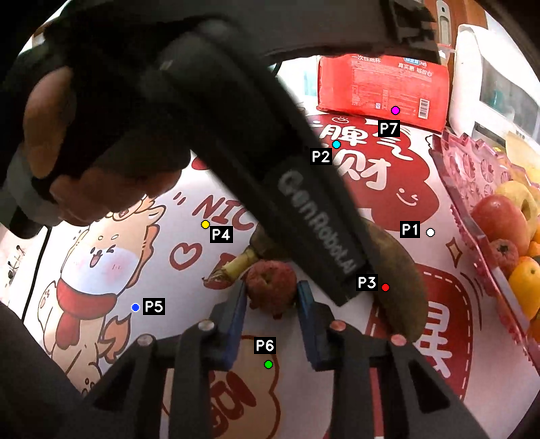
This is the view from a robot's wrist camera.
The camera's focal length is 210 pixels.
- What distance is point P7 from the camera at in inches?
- 11.4 in.
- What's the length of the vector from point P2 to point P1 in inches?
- 6.8 in.
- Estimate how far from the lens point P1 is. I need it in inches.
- 5.8 in.
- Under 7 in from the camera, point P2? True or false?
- False.
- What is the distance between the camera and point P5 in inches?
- 5.2 in.
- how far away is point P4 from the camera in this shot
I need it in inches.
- 7.2 in.
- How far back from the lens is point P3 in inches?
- 4.1 in.
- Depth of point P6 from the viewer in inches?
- 4.0 in.
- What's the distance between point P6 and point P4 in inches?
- 5.2 in.
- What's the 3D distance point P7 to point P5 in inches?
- 19.0 in.
